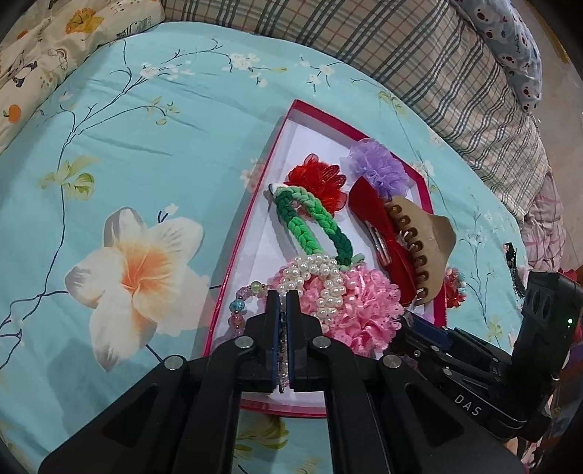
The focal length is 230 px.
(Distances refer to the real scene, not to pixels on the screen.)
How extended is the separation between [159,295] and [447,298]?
0.308 meters

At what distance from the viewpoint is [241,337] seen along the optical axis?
79 millimetres

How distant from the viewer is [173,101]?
0.191m

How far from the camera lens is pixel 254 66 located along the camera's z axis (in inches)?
9.78

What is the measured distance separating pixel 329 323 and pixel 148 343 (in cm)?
10.7

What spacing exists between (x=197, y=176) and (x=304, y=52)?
307 millimetres

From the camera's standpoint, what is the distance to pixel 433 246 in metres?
0.196

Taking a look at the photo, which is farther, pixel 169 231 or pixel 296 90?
pixel 296 90

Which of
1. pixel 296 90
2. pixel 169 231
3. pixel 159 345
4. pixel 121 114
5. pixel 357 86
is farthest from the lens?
pixel 357 86

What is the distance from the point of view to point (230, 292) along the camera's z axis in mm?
139

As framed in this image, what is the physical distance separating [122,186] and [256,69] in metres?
0.236

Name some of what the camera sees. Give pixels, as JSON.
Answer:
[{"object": "beaded strand", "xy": [281, 351]}]

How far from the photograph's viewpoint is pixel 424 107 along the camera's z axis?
0.365m

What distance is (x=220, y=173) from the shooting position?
0.588ft

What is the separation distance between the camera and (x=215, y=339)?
12.0 cm

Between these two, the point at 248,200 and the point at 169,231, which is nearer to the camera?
the point at 169,231

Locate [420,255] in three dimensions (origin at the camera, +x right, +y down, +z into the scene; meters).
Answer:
(0.125, 0.018, 0.196)

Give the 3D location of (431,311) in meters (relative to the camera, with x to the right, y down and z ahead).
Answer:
(0.150, 0.078, 0.201)
